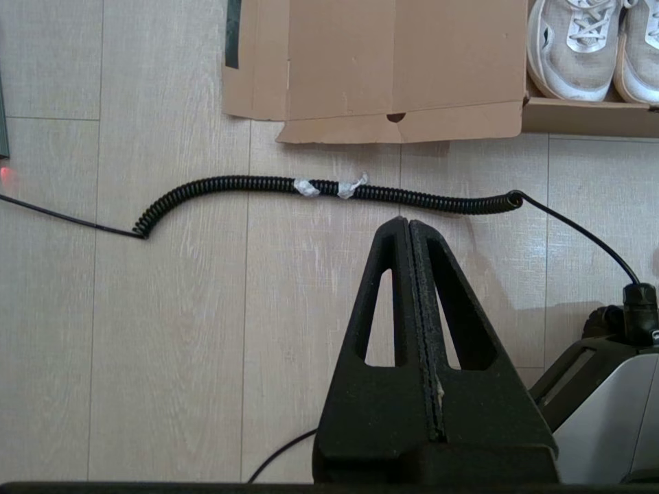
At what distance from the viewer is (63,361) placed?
642 mm

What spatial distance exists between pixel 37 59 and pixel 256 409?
56.4 centimetres

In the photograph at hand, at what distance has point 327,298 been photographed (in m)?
0.615

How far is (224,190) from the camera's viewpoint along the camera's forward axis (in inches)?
24.27

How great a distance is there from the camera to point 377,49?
56.7 cm

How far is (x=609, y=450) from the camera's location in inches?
14.19

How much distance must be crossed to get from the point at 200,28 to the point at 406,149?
0.329 meters

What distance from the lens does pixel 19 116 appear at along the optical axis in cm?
64.2

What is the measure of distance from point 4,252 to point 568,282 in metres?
0.780

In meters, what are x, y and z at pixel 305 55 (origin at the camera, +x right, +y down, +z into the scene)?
(-0.032, -0.261, 0.609)

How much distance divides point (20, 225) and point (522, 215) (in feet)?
2.271

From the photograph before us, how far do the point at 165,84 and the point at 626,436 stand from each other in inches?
26.58

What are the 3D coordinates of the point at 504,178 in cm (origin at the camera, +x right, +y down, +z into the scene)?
(24.3, -9.7, 60.0)

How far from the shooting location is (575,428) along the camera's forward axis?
0.358m

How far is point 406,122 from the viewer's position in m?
0.545

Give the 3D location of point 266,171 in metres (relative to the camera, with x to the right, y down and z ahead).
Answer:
(-0.085, -0.104, 0.623)

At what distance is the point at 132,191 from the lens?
634 mm

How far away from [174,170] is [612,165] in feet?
1.998
